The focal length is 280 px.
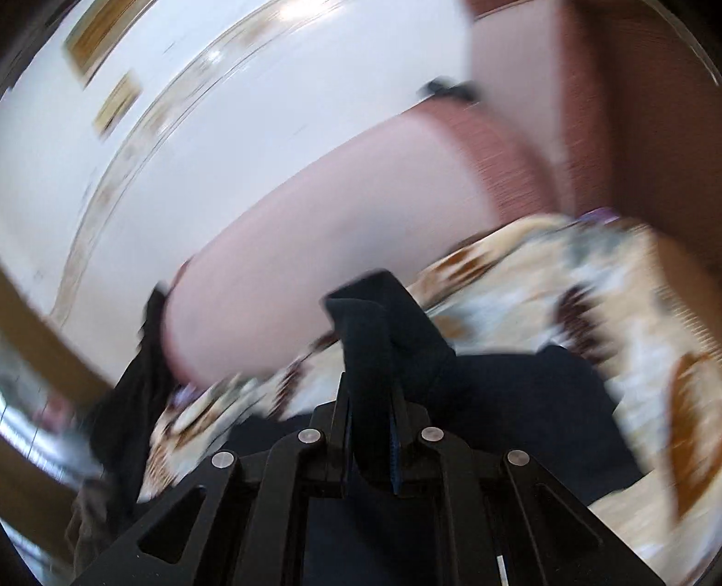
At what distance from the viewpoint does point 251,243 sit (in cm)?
40.1

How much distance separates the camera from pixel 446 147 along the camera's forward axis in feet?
1.017

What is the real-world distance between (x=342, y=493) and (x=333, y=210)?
33.2 centimetres

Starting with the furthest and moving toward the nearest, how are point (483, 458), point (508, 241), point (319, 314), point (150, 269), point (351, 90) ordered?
point (150, 269), point (351, 90), point (319, 314), point (508, 241), point (483, 458)

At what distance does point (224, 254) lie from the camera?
0.432 m

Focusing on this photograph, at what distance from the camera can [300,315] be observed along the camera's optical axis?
0.387 m

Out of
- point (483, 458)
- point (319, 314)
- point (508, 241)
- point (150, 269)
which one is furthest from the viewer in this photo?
point (150, 269)

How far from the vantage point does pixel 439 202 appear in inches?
12.33

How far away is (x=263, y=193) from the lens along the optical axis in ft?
1.833

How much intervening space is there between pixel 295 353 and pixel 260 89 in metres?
0.500

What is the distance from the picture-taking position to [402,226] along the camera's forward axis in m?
0.328

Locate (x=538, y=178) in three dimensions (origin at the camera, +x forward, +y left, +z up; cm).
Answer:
(28.8, -22.3, 14.8)

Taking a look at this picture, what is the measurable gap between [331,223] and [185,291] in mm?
330

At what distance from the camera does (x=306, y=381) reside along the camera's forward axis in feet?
1.287

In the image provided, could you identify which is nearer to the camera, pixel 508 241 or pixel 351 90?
pixel 508 241

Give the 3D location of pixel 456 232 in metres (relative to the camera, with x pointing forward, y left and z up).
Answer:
(0.313, -0.110, 0.071)

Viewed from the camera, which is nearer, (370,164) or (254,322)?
(370,164)

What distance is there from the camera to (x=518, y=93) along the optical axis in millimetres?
313

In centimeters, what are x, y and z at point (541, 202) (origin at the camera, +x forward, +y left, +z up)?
(29.1, -22.3, 11.6)

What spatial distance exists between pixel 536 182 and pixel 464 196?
10.4 centimetres

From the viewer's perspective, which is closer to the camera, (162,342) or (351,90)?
(351,90)

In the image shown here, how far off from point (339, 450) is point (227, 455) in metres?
0.033

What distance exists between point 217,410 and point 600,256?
60.4 cm
